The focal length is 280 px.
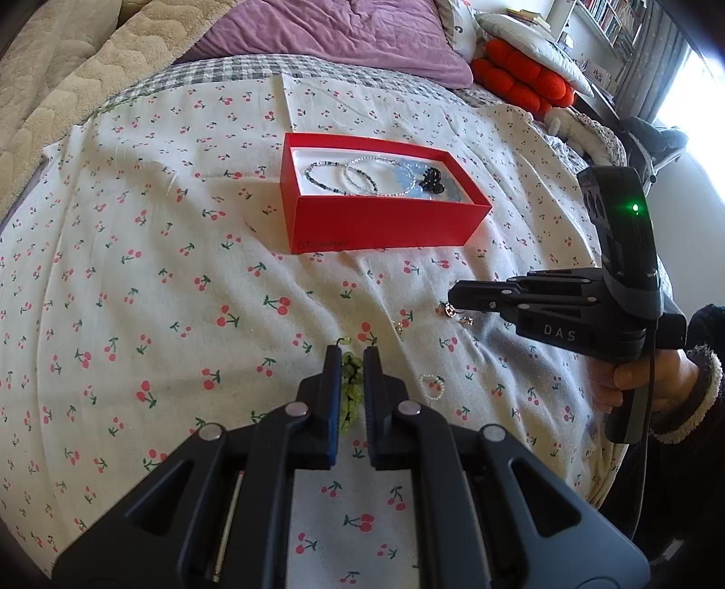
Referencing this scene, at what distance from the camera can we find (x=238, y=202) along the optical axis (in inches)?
8.76

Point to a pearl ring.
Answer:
(430,387)

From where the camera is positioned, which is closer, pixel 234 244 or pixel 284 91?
pixel 234 244

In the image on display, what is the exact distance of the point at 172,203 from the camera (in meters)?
0.19

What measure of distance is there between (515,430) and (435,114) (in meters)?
0.47

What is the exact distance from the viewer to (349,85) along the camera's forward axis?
0.35 metres

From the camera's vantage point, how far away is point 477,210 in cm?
22.5

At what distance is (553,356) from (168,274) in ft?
1.10

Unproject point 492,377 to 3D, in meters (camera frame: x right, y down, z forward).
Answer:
(0.113, 0.073, 0.194)

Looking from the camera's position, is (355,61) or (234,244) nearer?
(234,244)

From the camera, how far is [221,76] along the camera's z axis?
0.959 feet

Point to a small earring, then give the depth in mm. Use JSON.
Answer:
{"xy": [450, 311], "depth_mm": 217}

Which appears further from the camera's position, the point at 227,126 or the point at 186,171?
the point at 227,126

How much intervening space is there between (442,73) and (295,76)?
0.48 m

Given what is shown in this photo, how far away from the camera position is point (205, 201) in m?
0.19

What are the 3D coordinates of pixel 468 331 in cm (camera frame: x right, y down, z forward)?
(9.7, 3.8, 21.3)

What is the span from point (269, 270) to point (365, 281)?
2.73 inches

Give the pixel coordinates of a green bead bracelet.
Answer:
(351, 389)

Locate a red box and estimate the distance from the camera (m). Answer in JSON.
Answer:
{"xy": [384, 222], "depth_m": 0.208}

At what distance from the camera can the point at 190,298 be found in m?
0.17

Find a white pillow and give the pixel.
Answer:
(530, 41)

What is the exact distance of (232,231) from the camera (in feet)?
0.61
